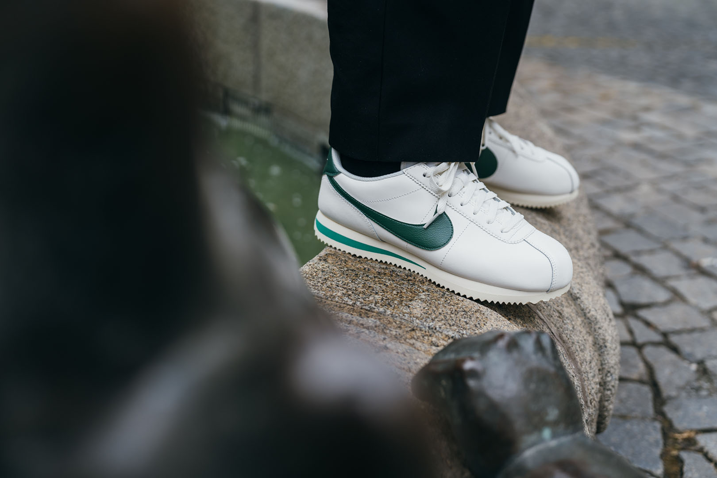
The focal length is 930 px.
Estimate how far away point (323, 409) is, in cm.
51.4
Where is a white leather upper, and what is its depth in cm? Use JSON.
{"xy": [469, 232], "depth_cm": 90.5}
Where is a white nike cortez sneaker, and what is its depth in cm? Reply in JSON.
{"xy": [441, 231], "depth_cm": 90.8}
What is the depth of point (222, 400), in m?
0.506
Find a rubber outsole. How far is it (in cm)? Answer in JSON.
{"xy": [422, 267], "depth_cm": 92.5}
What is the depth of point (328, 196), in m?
0.957
